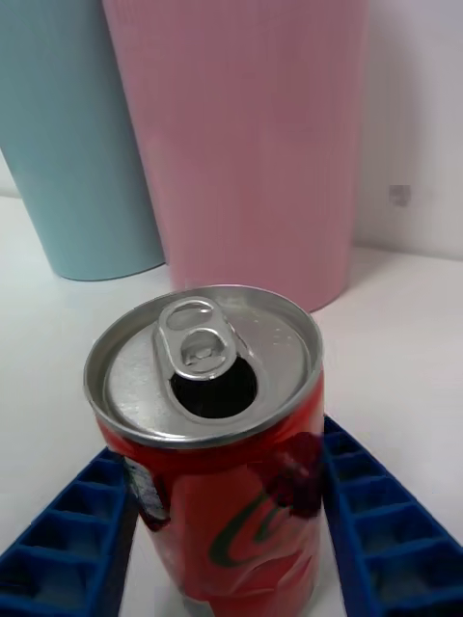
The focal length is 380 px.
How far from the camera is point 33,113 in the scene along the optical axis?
274 millimetres

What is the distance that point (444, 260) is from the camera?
0.316m

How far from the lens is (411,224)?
319 mm

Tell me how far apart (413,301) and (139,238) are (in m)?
0.230

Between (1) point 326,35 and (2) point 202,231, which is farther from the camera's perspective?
(2) point 202,231

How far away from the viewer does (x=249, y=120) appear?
19.8 centimetres

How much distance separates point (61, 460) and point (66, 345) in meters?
0.104

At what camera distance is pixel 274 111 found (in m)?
0.196

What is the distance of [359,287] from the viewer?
0.972 feet

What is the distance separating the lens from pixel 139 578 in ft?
0.459

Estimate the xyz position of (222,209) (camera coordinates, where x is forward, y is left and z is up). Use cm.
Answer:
(22.8, 0.3, 6.1)

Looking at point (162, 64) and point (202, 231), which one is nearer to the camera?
point (162, 64)

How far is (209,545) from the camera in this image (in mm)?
94

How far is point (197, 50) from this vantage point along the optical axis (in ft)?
0.595

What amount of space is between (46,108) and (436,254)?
1.075 ft

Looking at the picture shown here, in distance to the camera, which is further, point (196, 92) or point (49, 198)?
point (49, 198)

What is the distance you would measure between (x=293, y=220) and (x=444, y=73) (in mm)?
153

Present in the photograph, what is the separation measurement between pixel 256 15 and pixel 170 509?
0.201 meters

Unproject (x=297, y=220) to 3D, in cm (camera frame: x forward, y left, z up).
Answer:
(23.4, -4.3, 5.6)

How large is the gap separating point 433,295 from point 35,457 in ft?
0.906

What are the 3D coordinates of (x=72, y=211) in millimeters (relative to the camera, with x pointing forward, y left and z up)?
(315, 129, 83)

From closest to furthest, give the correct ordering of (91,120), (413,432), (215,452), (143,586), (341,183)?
(215,452) < (143,586) < (413,432) < (341,183) < (91,120)

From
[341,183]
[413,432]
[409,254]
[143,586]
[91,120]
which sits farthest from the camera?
[409,254]
